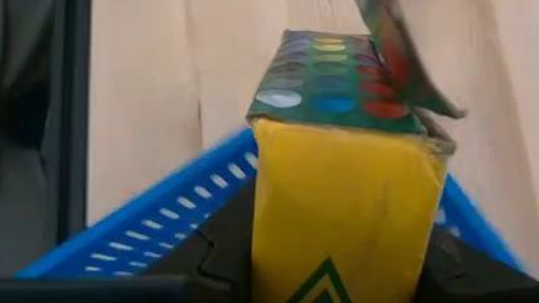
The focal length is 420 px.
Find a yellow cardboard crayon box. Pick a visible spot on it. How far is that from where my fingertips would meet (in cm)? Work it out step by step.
Where the fingertips would meet: pixel (316, 195), depth ≈ 10.9 cm
Yellow cardboard crayon box: pixel (351, 142), depth ≈ 6.1 cm
Ahead = object depth − fingertip depth = 6.1 − 10.9 = -4.8 cm
Right of the fingertips ≈ 0.1 cm
Down from the fingertips ≈ -1.6 cm
Distance = √(ahead² + right² + down²) = √((-4.8)² + 0.1² + (-1.6)²) = 5.1 cm
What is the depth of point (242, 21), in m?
0.210
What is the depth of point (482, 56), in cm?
19.2
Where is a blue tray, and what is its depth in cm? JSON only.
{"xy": [119, 246], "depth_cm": 13.5}
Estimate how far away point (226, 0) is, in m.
0.214
